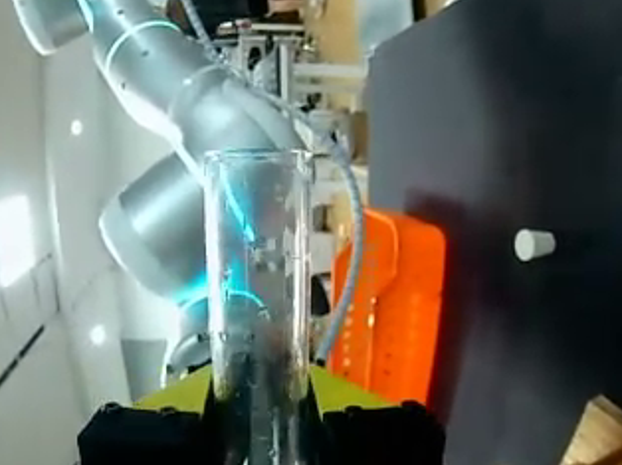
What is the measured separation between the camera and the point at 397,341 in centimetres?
43.4

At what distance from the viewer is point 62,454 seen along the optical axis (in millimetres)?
2990

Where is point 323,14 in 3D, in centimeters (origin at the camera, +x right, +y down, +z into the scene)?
(16.9, -202.9, 357.2)

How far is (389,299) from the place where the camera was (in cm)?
41.7

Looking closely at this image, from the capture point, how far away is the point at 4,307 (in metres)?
2.430

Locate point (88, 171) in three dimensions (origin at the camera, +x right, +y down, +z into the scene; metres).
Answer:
(-2.504, -0.685, 4.250)

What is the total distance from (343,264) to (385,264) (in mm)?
56

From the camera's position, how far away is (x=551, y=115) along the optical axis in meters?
0.268

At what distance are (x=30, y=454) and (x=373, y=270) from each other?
3351 mm

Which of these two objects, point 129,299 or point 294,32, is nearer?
point 294,32

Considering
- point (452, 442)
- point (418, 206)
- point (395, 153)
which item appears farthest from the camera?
point (395, 153)

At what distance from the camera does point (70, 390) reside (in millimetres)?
3487

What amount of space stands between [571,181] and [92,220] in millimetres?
4925

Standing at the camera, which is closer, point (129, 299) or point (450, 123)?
point (450, 123)

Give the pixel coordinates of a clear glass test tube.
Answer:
(256,313)

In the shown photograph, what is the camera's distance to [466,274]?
1.326ft

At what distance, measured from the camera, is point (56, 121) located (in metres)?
3.255

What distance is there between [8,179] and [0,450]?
2035 millimetres
